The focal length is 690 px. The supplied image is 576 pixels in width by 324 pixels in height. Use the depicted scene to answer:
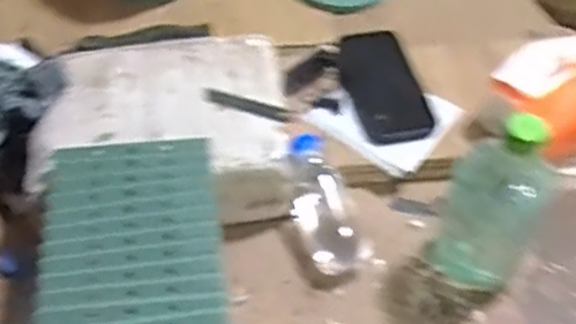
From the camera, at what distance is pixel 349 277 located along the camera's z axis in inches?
27.05

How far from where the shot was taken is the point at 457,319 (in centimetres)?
66.3

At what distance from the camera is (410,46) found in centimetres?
84.9

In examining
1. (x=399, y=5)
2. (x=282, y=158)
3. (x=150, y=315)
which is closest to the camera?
(x=150, y=315)

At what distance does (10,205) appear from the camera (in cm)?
70.8

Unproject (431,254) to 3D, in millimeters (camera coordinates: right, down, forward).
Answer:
(144, 93, 704)

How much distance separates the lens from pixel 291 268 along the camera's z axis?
691 millimetres

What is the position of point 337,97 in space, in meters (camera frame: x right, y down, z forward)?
(0.056, -0.074, 0.790)

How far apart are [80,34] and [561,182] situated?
2.014ft

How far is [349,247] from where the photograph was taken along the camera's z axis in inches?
27.10

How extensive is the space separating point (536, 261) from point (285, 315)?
0.838 ft

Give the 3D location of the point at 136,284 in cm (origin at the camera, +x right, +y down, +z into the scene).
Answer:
(-12.2, 9.9, 55.2)

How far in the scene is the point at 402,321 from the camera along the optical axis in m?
0.664

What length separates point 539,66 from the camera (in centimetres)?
71.9

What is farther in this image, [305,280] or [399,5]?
[399,5]

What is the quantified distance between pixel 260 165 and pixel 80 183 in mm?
169

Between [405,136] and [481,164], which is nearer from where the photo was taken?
[481,164]

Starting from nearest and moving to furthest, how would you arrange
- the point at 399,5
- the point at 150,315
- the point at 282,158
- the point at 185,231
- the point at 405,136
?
1. the point at 150,315
2. the point at 185,231
3. the point at 282,158
4. the point at 405,136
5. the point at 399,5

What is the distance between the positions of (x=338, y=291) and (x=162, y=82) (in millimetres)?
279

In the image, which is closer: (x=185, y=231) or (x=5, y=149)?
(x=185, y=231)

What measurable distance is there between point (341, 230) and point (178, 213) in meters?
0.174

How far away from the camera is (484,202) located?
1.977 ft

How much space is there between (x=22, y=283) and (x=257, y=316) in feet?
0.815
